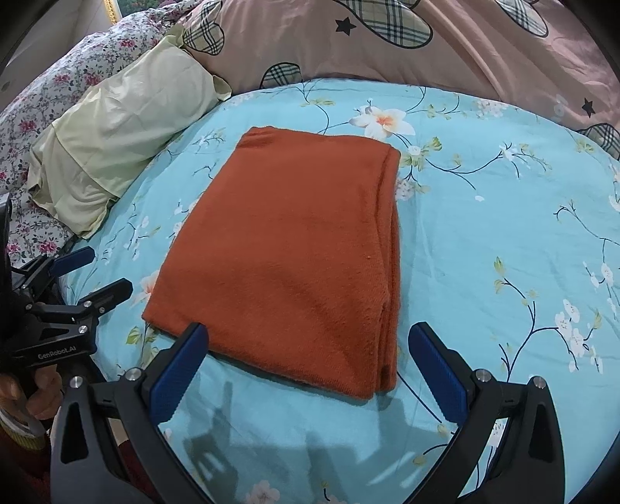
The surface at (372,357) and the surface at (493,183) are 26.0 cm apart.
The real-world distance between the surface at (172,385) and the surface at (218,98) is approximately 74.8 cm.
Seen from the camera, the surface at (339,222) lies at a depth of 20.8 cm.
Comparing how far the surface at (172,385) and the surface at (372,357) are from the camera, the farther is the surface at (372,357).
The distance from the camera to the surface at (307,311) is 17.3 cm.
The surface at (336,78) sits 42.4 cm from the camera.
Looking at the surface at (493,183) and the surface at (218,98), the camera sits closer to the surface at (493,183).
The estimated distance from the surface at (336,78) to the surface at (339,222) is 42.7 cm.
